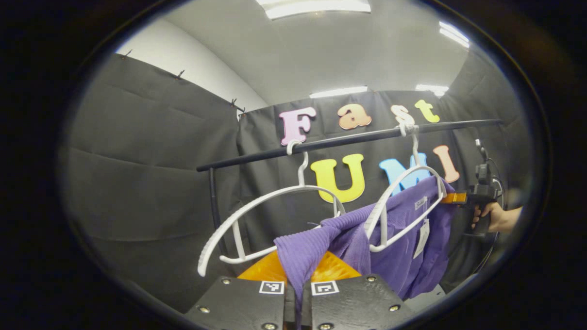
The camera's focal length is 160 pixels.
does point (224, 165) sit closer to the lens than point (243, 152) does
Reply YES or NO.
YES

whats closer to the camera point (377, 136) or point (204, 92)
Point (377, 136)

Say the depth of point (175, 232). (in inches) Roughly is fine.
Roughly 21 in

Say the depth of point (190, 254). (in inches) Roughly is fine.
Roughly 21 in

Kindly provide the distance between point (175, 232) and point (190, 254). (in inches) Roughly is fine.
Roughly 6 in

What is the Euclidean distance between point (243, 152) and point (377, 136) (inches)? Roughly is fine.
Roughly 41 in

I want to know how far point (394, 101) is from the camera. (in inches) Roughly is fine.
Roughly 39 in

